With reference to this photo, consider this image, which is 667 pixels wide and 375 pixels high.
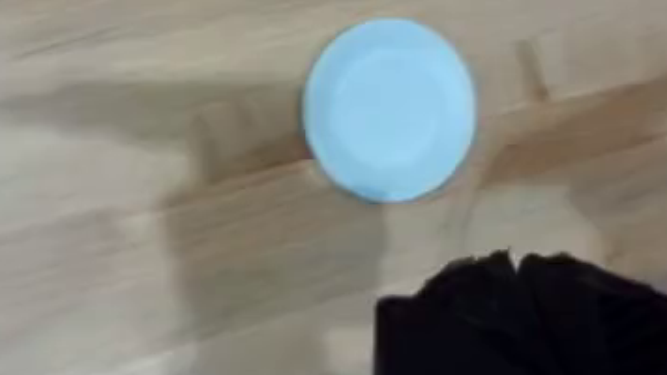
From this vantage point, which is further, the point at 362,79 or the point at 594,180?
the point at 594,180

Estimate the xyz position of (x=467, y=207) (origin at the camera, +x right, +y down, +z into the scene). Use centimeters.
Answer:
(9.1, 1.3, 45.8)

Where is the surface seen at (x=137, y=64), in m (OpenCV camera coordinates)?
(-0.113, -0.071, 0.406)

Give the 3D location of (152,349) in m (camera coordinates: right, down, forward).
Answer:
(-0.108, 0.097, 0.409)

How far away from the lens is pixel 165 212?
0.410m

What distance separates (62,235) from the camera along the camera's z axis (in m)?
0.396

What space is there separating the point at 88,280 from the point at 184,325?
61 millimetres

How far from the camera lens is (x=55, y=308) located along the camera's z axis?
0.395 meters

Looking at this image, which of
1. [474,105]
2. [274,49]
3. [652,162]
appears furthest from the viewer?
[652,162]

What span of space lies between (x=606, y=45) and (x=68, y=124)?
36.0 centimetres

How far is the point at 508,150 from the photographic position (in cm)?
46.5

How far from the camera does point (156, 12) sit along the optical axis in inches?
16.05

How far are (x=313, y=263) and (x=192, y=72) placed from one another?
138mm

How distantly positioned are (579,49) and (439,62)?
110mm

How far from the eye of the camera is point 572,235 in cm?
48.0

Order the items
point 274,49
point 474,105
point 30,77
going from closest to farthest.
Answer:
point 30,77, point 274,49, point 474,105

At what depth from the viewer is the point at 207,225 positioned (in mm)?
416

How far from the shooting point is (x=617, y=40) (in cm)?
48.4

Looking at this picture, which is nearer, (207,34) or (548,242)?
(207,34)

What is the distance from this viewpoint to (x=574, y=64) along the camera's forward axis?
476 millimetres

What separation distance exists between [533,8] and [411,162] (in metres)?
0.138

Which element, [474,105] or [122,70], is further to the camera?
[474,105]

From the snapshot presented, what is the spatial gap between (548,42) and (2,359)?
0.397 metres
